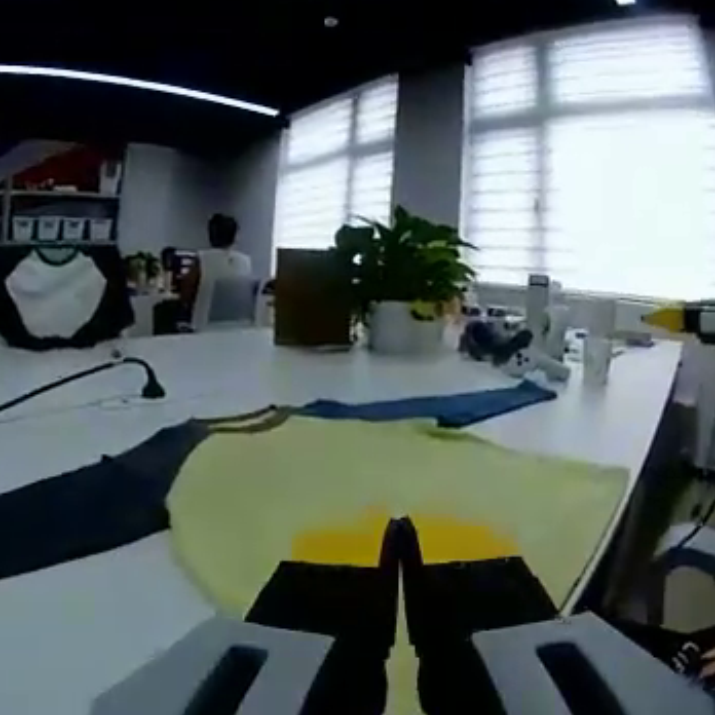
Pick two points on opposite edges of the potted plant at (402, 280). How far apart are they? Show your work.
Actual size ≈ 29.8 cm
Edge pixels: (352, 295), (464, 263)
Apparent size = sqrt((464 - 352)^2 + (295 - 263)^2) = 116 px
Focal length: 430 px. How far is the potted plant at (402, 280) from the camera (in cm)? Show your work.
Distance from the camera = focal length * actual size / apparent size = 430 * 29.8 / 116 = 110.5 cm
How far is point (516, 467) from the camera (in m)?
0.428
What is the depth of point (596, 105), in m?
2.210
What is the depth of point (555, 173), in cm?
244.5
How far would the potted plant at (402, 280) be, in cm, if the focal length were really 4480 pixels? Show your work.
Distance from the camera = focal length * actual size / apparent size = 4480 * 29.8 / 116 = 1150.9 cm
